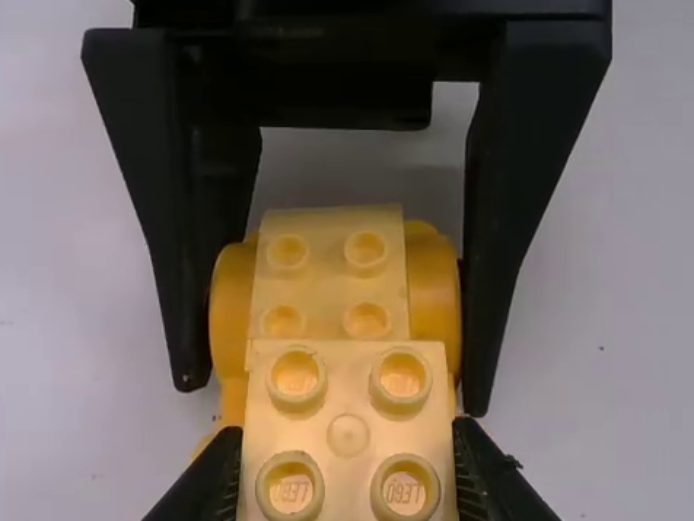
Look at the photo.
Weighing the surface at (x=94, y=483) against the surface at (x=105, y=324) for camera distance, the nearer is the surface at (x=94, y=483).
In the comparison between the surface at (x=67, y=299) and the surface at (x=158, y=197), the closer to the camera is the surface at (x=158, y=197).
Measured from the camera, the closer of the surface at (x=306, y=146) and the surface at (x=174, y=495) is the surface at (x=174, y=495).
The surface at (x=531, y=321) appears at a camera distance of 15.2 cm.
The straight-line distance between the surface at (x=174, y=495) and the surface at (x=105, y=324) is 10.3 cm.
